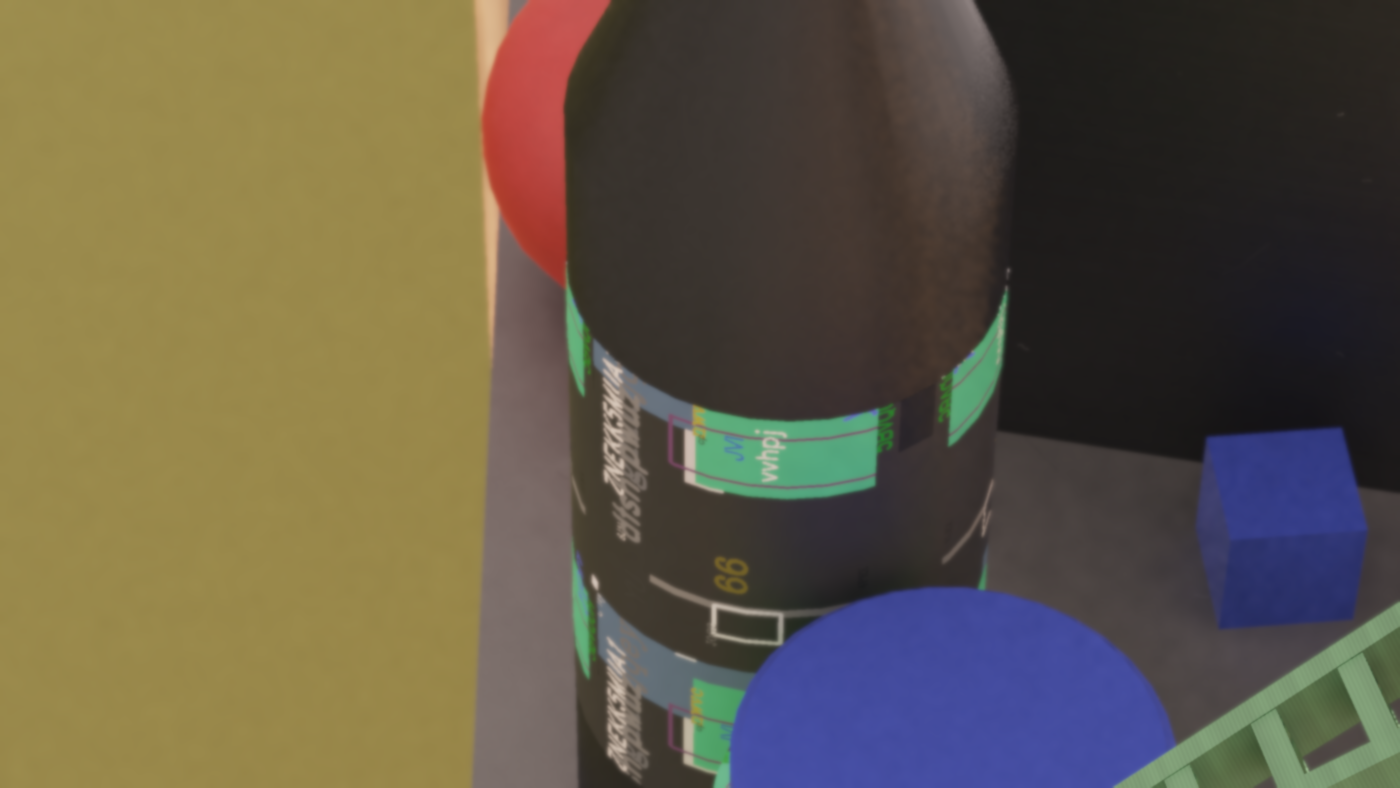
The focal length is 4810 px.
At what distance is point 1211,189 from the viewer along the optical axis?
0.94 meters

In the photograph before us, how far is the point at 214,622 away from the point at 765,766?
1198 mm

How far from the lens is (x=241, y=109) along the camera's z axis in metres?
2.19

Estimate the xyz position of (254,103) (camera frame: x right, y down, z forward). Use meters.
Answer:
(-0.203, -0.132, 2.192)

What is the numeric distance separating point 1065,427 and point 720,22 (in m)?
0.26

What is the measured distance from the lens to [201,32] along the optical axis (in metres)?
2.22

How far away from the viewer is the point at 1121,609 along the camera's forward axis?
97.0 cm

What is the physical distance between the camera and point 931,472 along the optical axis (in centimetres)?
82.4

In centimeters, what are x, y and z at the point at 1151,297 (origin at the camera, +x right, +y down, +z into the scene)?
(9.1, -1.9, 96.5)

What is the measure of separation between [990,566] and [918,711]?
0.17 meters

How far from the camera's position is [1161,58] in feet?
3.01

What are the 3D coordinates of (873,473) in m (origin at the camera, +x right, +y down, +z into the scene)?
(0.029, 0.013, 0.815)

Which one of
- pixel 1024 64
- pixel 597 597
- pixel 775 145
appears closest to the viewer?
pixel 775 145

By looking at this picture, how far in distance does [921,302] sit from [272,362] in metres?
1.31

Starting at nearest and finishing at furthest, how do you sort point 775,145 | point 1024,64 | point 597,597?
1. point 775,145
2. point 597,597
3. point 1024,64

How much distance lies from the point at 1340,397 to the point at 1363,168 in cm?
6.5

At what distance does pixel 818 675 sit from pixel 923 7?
4.76 inches

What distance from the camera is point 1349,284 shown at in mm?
951

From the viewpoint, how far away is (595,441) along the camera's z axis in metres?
0.83

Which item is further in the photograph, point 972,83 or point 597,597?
point 597,597

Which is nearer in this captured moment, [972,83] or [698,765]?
[972,83]

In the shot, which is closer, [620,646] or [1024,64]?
[620,646]

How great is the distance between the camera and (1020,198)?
0.95 meters
